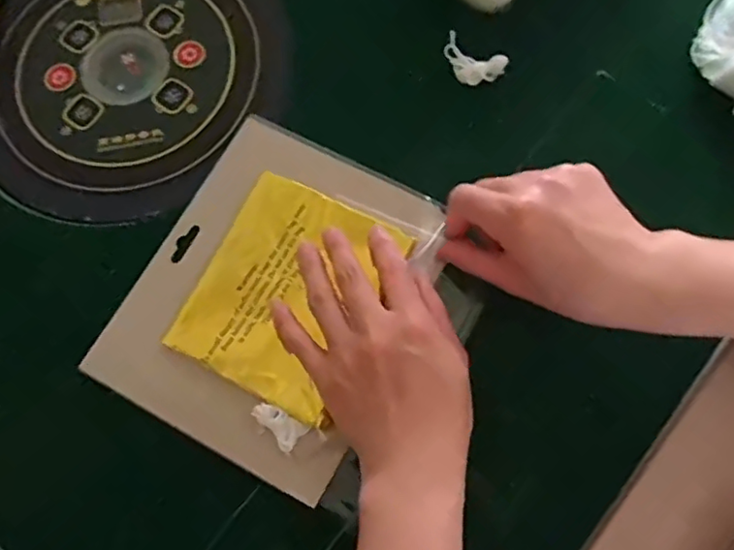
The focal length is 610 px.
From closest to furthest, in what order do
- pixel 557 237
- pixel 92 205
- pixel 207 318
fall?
pixel 557 237 → pixel 207 318 → pixel 92 205

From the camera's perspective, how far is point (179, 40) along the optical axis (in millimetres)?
441

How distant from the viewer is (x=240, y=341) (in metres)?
0.36

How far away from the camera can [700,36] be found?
405 mm

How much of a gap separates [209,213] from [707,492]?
33.8cm

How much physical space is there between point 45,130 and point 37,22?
0.09m

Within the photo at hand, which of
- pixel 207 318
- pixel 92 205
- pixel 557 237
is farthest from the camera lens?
pixel 92 205

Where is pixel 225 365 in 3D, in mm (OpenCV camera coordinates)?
(-83, 53, 356)

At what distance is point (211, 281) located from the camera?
374 millimetres

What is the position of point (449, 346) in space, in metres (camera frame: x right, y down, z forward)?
(0.043, 0.038, 0.321)

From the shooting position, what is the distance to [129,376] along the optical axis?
356mm

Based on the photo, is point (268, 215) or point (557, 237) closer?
point (557, 237)

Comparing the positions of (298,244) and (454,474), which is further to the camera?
(298,244)

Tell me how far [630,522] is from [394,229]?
0.22m

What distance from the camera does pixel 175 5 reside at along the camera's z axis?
1.468 feet

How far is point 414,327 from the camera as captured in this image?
0.32m

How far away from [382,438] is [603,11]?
1.137ft

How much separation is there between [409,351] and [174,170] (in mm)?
216

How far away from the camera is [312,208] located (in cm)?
38.5

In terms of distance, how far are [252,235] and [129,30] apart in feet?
0.64

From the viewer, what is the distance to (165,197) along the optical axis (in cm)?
41.0

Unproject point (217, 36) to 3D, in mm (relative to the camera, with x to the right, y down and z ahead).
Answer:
(-109, -174, 443)

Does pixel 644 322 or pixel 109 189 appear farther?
pixel 109 189
